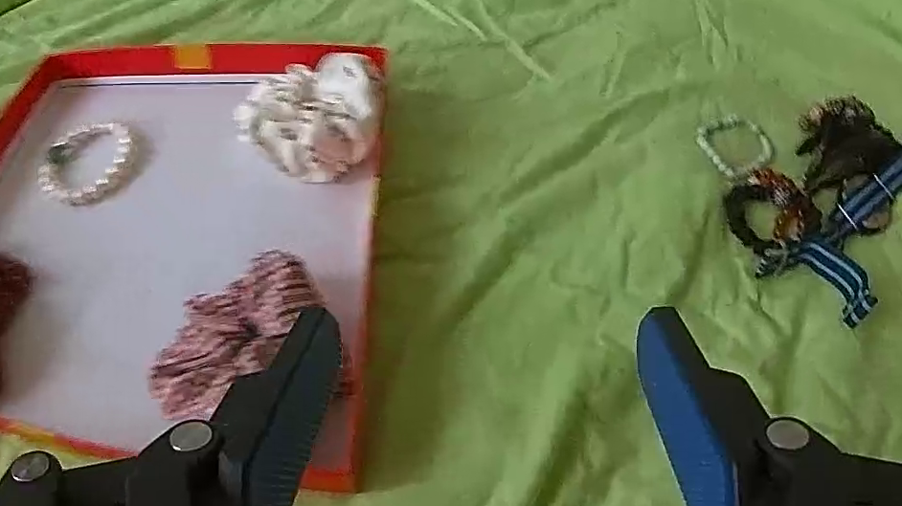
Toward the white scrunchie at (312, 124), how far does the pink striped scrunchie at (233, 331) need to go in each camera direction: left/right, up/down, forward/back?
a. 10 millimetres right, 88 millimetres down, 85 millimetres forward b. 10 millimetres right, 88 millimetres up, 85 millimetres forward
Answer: b
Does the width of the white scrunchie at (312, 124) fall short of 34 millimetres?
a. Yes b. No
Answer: b
